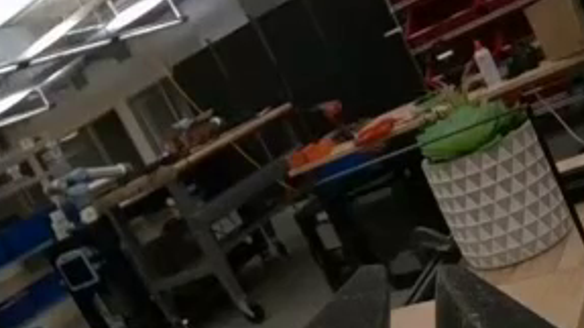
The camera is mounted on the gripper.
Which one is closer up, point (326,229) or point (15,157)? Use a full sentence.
Comparing point (326,229) and point (15,157), the smaller distance from the camera belongs to point (326,229).
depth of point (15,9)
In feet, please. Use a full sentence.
From the lens, point (15,9) is about 16.7ft away.
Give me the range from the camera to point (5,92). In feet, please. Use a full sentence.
The distance between the lens and point (5,92) is 17.7ft.
